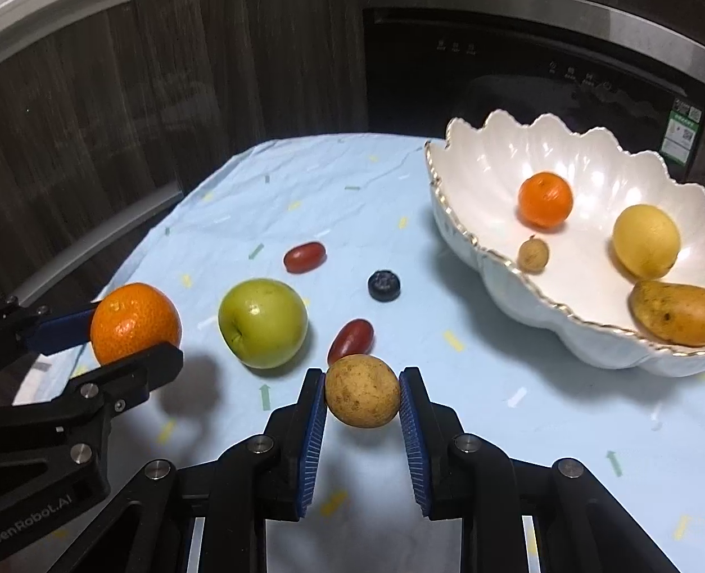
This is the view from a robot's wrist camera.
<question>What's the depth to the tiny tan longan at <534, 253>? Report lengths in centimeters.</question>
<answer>Its depth is about 21 centimeters.</answer>
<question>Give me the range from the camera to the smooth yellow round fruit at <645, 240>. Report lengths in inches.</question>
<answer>Around 7 inches.</answer>
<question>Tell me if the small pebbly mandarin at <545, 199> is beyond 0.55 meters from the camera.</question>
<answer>nope</answer>
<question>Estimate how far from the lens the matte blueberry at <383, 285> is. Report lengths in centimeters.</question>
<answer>I'd estimate 22 centimeters.</answer>
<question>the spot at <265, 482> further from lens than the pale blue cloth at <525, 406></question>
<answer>nope</answer>
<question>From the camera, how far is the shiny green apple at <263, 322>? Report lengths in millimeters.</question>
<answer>It's about 163 millimeters away.</answer>
